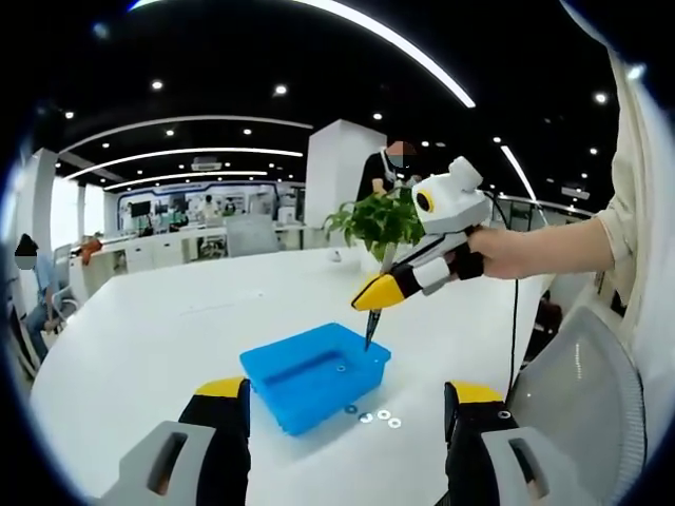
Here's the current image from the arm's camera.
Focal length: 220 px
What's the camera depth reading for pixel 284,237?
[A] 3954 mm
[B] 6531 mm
A
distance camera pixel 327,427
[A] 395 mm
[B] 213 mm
B
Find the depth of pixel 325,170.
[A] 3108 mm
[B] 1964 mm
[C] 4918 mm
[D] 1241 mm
A
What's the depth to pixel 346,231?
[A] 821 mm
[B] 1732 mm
A
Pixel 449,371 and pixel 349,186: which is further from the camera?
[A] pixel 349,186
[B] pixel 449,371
A
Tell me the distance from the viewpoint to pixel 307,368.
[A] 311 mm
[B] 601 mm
A
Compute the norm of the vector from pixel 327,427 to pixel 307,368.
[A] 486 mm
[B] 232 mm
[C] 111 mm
C
